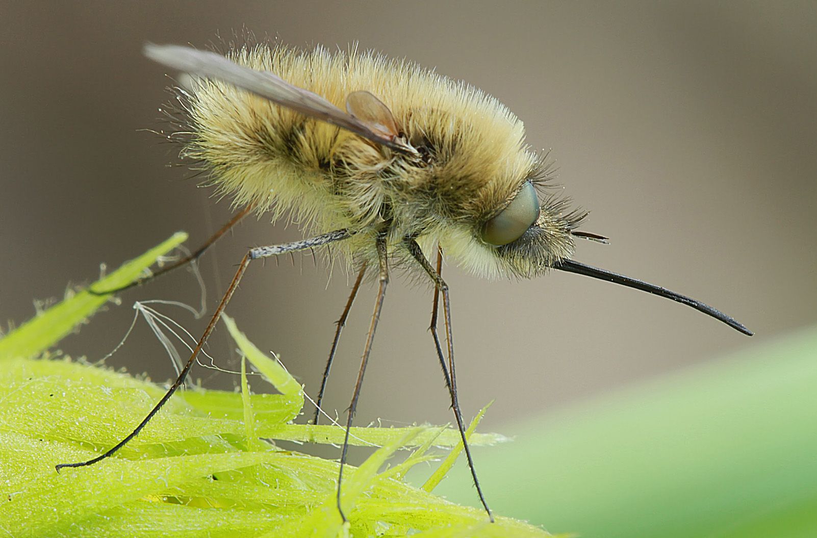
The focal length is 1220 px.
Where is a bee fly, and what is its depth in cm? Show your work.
Location: (376, 182)
Endpoints: (145, 50), (748, 334)
Size in pixels = √((748 − 145)² + (334 − 50)²) = 667 px
Real size ≈ 1.6 cm
Depth = focal length × real size / size in pixels = 1220 × 1.6 / 667 = 2.9 cm
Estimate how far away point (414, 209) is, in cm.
2.9
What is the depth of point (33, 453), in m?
0.02
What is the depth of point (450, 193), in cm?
2.9
